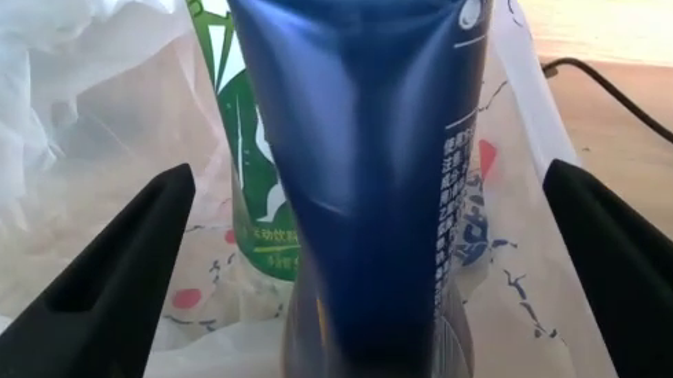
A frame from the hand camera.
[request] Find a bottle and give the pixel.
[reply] (262, 195)
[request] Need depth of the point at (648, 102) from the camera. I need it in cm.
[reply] 31.5
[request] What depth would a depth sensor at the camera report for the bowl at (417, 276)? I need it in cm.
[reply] Can't see any bowl.
